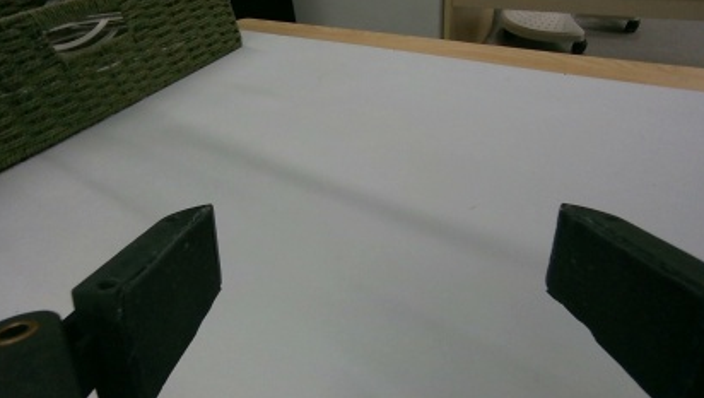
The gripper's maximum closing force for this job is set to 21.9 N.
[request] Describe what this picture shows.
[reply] Two dark gripper fingers are held open over a mostly empty white tabletop with a wooden edge, with part of a green woven basket at the upper left.
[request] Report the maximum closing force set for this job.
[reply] The maximum closing force is 21.9 N.
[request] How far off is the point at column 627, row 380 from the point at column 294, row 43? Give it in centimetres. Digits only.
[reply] 51.7
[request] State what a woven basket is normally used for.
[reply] Storing or carrying things
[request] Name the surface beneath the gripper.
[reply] A white tabletop
